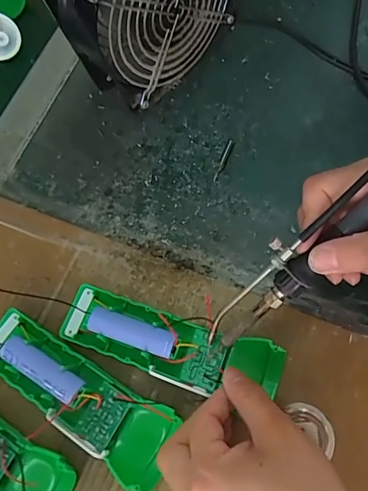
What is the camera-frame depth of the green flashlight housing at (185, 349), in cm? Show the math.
Opposite edges: (65, 316), (280, 382)
Physical size across the line of sight ≈ 15.6 cm
Size in pixels = √((280 - 65)² + (382 - 316)²) = 225 px
Focal length ≈ 430 px
Distance from the camera = focal length × physical size / size in pixels = 430 × 15.6 / 225 = 29.8 cm
